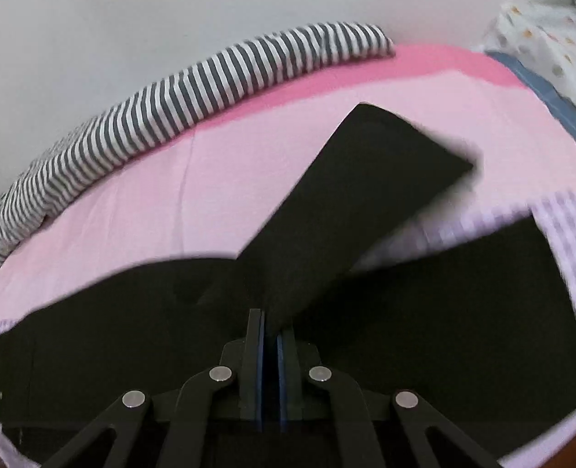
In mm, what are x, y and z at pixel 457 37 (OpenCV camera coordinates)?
(390, -447, 435)

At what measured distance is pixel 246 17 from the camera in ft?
1.254

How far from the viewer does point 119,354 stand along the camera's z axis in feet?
0.682

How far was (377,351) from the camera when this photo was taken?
17.6 cm

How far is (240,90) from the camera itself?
1.238 ft

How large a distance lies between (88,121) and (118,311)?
1.327ft

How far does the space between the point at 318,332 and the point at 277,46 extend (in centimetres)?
38.3

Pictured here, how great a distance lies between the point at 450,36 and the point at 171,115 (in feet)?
1.979

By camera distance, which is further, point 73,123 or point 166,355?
point 73,123

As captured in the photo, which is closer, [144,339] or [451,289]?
[451,289]

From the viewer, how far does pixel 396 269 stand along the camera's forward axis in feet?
0.676

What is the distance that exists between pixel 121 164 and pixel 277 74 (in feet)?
0.963

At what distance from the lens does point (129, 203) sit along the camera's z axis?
1.151 feet

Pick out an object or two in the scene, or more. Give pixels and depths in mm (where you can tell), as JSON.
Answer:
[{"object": "pant leg", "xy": [368, 191]}, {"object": "pink bedsheet", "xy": [190, 191], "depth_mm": 321}]

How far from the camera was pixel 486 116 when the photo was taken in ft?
0.880

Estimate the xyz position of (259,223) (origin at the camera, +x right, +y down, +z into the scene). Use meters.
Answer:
(-0.027, -0.010, 0.268)

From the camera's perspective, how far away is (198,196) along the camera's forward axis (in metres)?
0.312

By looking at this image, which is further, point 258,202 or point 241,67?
point 241,67
